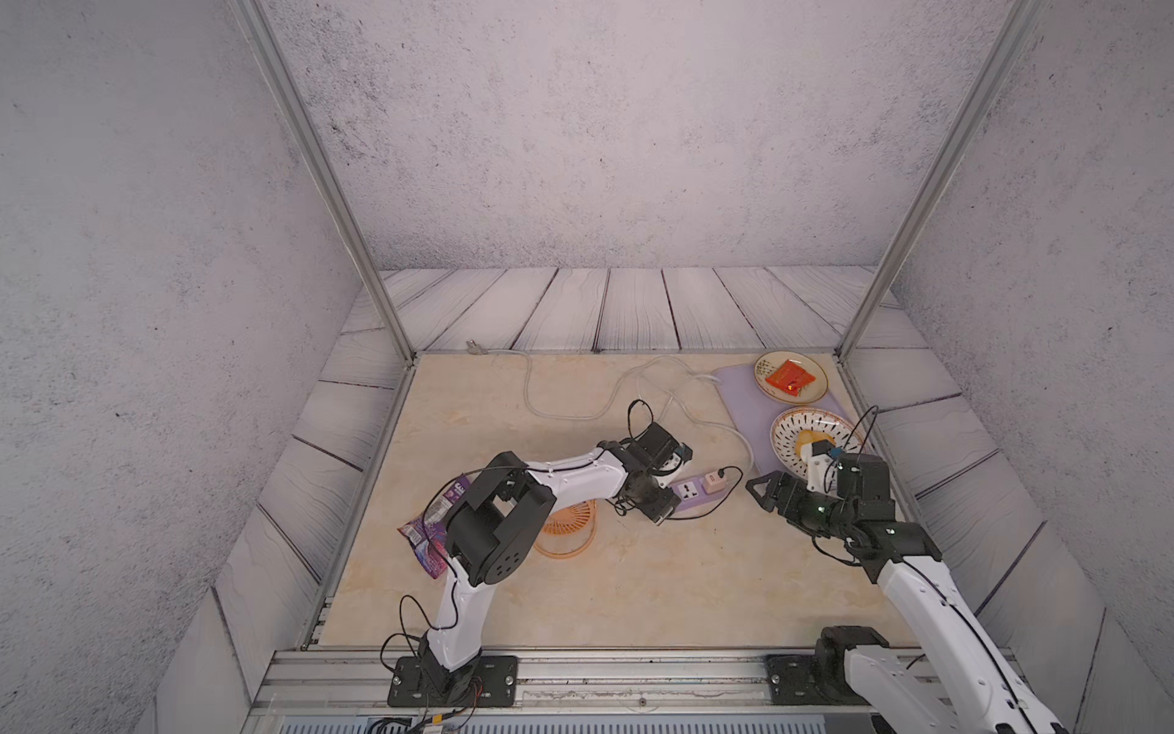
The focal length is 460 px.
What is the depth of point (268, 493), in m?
0.748
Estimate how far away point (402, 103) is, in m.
0.821
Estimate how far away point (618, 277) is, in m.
1.096
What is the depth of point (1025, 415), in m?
0.744
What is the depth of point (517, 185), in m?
0.936
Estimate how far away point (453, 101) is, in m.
0.821
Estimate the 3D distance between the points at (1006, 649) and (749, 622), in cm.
42.8
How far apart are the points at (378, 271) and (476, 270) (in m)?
0.224
